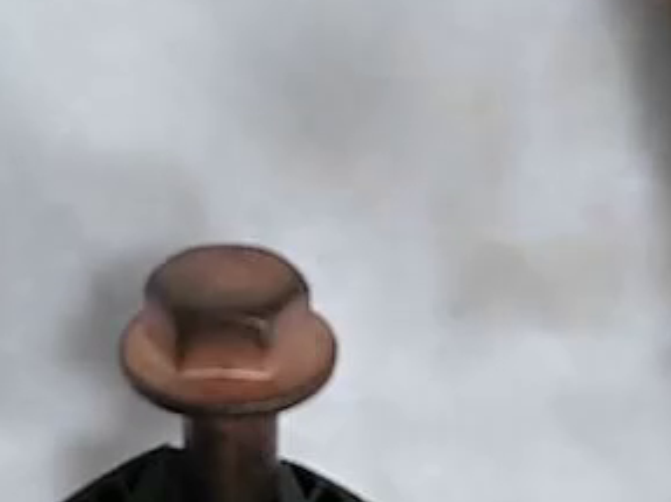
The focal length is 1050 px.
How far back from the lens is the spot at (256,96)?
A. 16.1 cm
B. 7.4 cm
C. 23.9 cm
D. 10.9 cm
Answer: D
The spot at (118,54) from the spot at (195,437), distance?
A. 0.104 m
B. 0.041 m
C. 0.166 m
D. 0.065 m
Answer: B
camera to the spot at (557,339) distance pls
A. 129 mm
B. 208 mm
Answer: A
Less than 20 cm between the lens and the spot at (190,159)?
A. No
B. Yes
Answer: B
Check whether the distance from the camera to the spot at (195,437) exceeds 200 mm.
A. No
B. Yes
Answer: A
